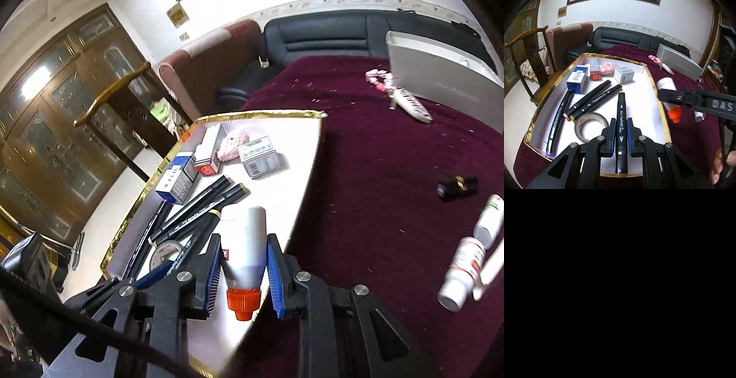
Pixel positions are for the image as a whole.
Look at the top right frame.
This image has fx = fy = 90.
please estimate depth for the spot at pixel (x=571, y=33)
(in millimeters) Approximately 841 millimeters.
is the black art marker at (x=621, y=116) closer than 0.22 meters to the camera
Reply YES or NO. YES
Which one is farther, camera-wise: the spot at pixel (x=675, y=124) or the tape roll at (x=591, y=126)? The spot at pixel (x=675, y=124) lies farther out.
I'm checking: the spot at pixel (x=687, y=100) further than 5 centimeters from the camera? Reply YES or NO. YES
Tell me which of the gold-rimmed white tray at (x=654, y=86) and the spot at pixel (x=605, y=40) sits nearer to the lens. The gold-rimmed white tray at (x=654, y=86), I think.
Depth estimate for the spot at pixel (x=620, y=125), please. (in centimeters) Estimated at 10.8 centimeters.
